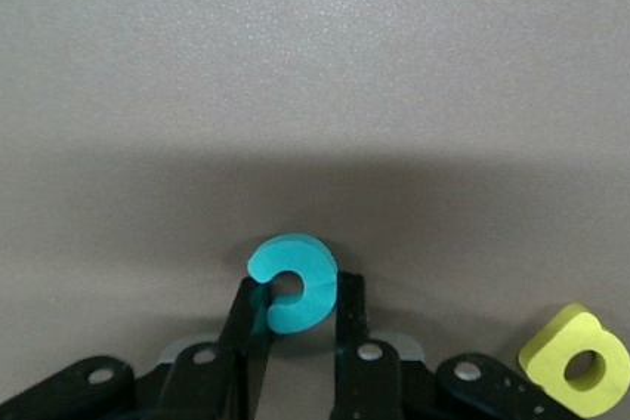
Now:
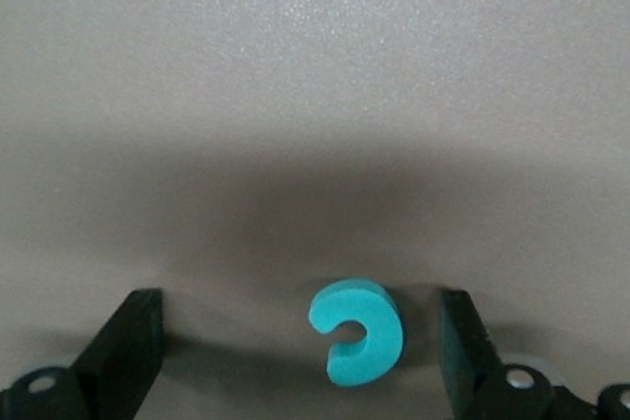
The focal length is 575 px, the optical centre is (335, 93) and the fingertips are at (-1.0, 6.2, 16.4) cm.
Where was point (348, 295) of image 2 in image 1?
[288, 247]
